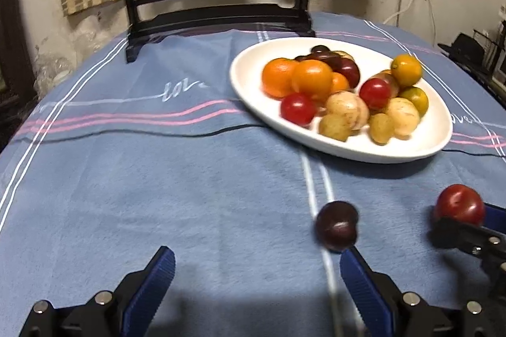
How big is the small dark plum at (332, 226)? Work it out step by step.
Real size: about 2.7 cm
Edges: (313, 225), (357, 228)
Apparent size = sqrt((357 - 313)^2 + (228 - 225)^2) = 44 px
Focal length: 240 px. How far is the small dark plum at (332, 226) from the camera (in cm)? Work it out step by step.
Distance from the camera = focal length * real size / apparent size = 240 * 2.7 / 44 = 14.7 cm
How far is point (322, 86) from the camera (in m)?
0.197
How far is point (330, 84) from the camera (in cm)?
20.0
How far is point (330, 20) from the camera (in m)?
0.498
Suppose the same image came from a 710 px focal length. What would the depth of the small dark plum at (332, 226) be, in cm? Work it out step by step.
Distance from the camera = focal length * real size / apparent size = 710 * 2.7 / 44 = 43.6 cm
